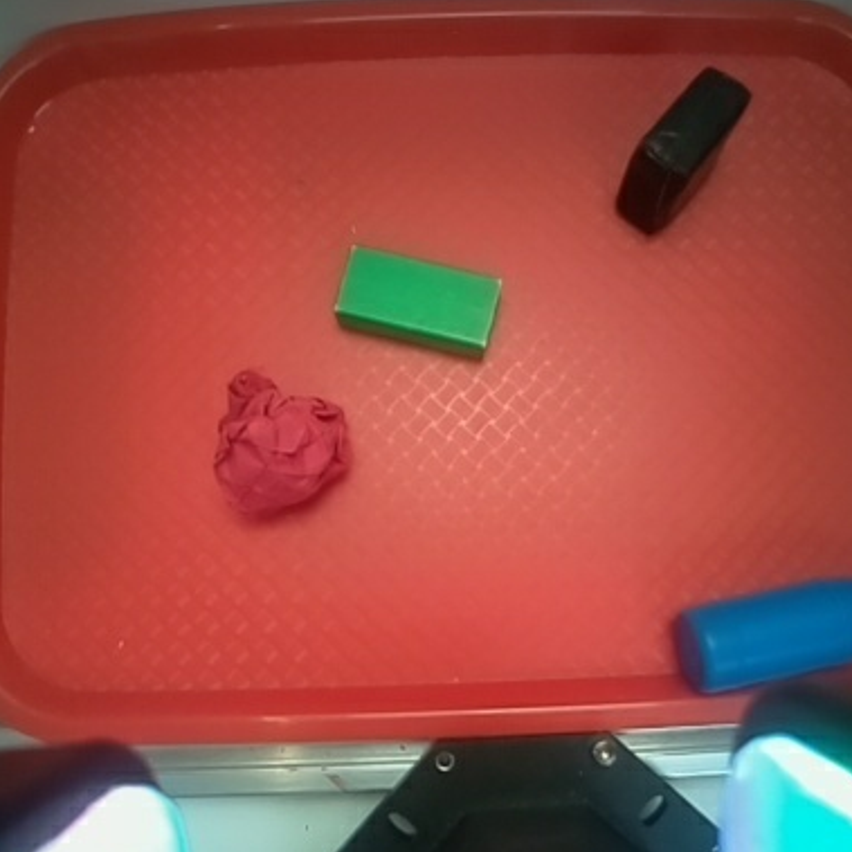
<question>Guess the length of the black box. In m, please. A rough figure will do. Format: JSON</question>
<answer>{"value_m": 0.06}</answer>
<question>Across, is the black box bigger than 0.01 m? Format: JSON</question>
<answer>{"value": true}</answer>
